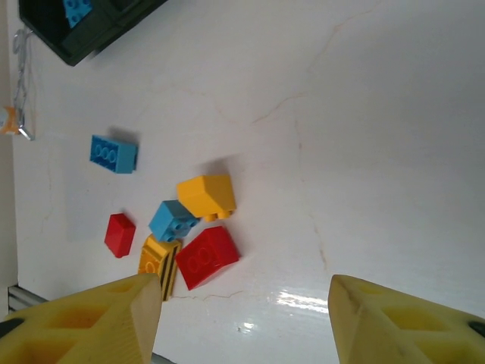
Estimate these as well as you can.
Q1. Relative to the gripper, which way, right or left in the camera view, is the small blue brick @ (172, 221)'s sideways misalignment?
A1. left

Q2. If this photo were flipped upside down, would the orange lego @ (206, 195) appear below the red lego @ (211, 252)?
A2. yes

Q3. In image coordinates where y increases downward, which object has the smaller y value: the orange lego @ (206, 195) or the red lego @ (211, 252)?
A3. the orange lego

